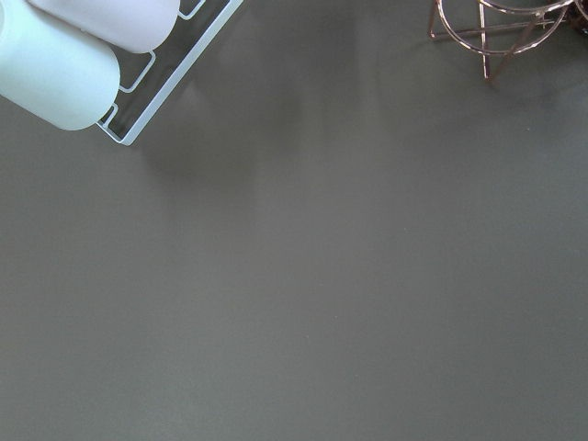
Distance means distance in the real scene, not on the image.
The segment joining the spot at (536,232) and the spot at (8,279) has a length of 49.5 cm.
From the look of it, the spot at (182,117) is 40.0 cm from the camera.
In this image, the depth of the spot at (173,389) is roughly 39.5 cm.
